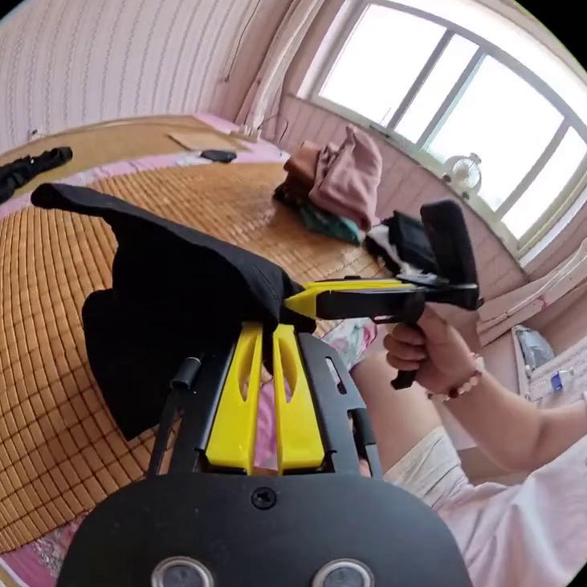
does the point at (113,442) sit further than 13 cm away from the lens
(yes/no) Yes.
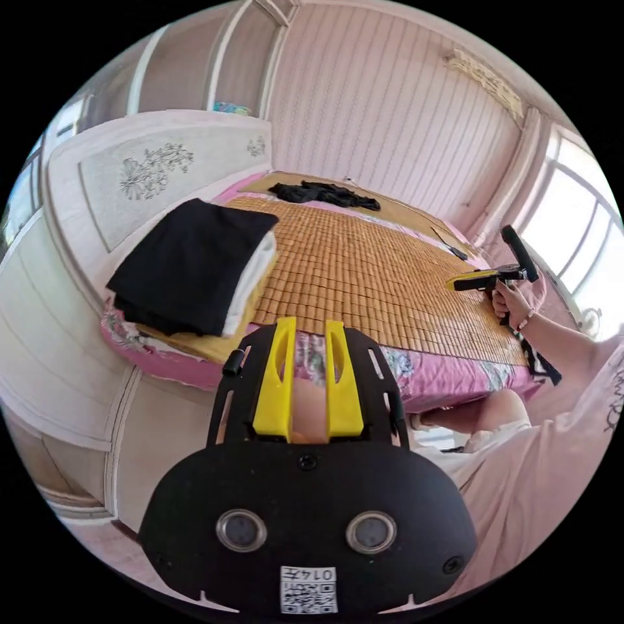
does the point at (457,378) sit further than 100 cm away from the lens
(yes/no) No.
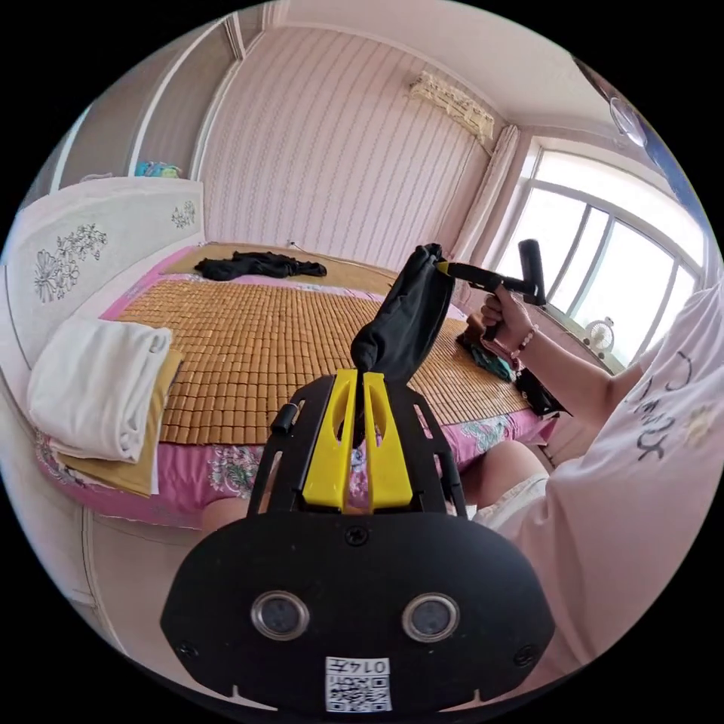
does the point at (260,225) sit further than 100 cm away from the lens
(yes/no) Yes.
